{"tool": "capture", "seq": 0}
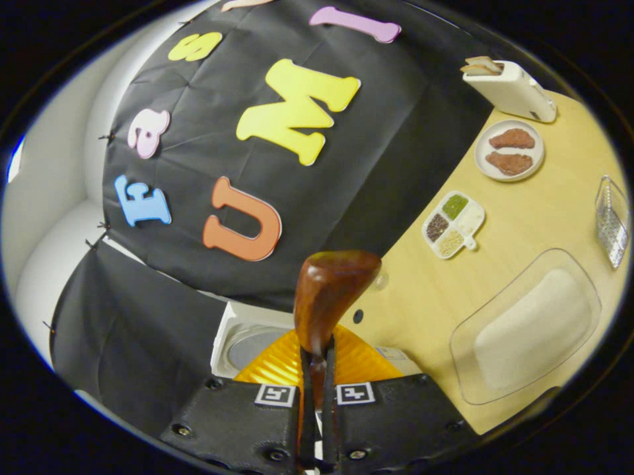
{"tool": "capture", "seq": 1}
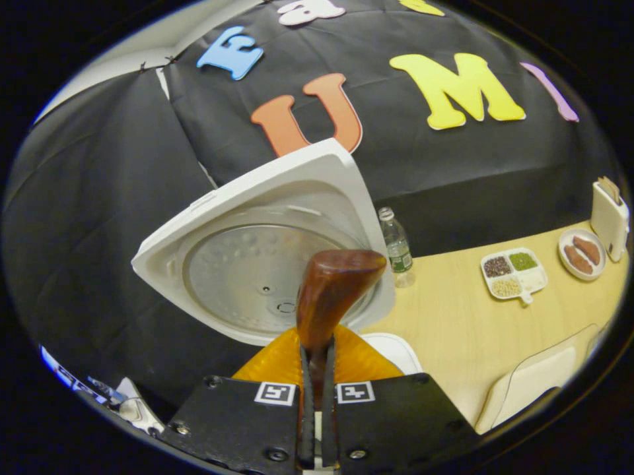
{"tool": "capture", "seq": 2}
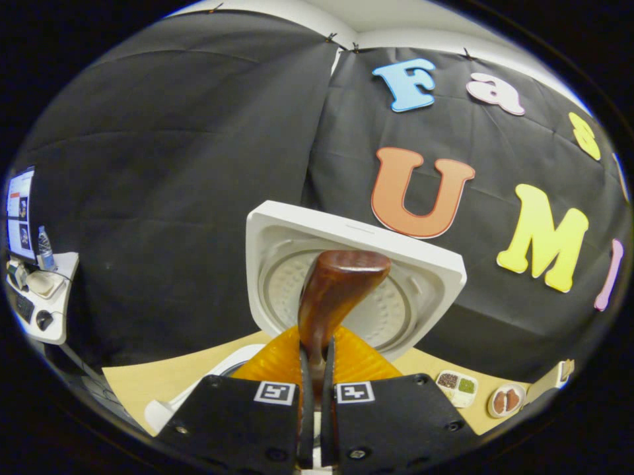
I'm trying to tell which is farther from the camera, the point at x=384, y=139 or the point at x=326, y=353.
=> The point at x=384, y=139.
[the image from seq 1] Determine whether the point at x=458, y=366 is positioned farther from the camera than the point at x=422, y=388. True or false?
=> True.
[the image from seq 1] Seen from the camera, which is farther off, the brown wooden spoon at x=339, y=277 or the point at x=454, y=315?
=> The point at x=454, y=315.
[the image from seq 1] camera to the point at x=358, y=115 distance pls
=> 18.9 in.
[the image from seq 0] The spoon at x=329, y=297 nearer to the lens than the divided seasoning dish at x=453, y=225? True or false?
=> True.
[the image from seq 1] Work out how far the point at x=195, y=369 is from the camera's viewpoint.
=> 24.2 in.
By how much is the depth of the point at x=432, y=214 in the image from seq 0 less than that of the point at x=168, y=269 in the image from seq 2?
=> 4.2 in.
